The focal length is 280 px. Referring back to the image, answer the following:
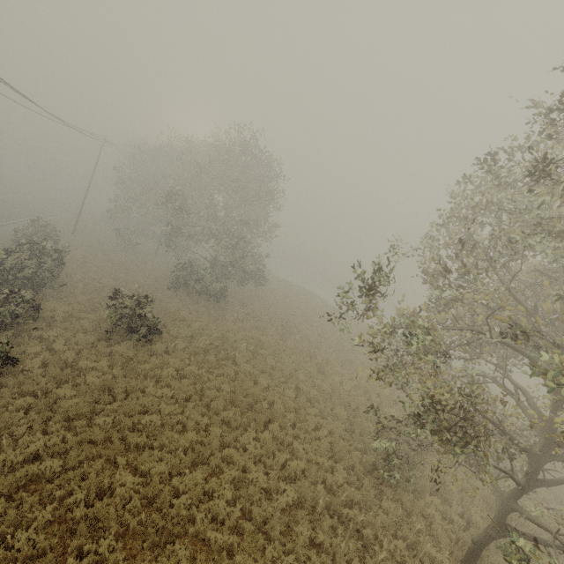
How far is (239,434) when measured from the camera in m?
10.7

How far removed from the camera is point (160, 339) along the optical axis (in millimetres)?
16359

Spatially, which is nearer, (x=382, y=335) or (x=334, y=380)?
(x=382, y=335)

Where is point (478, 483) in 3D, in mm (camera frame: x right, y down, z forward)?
(8381, 8569, 12000)

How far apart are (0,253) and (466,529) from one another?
80.4ft

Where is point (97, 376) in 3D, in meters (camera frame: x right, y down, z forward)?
(-7.68, 3.94, 11.73)

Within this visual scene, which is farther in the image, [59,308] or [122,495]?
[59,308]

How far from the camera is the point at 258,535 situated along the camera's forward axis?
7738 mm

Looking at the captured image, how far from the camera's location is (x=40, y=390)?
10320 millimetres

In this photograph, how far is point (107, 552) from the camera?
637 cm

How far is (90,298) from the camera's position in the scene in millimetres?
18094

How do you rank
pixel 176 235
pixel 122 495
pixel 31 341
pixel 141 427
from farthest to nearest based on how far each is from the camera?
pixel 176 235 > pixel 31 341 > pixel 141 427 > pixel 122 495

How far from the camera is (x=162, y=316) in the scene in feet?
61.0

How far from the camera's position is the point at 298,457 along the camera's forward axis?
10836mm

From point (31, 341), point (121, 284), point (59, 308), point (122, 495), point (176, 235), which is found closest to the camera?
point (122, 495)

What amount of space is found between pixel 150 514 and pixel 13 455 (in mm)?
3887

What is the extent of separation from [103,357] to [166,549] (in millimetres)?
8956

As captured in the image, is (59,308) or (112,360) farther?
(59,308)

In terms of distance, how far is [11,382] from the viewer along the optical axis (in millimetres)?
9930

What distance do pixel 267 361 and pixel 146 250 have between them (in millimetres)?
26447

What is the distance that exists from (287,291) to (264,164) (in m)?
18.9

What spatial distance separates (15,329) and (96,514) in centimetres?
1007

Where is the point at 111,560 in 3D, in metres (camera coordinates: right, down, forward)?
(-3.74, 6.12, 6.18)
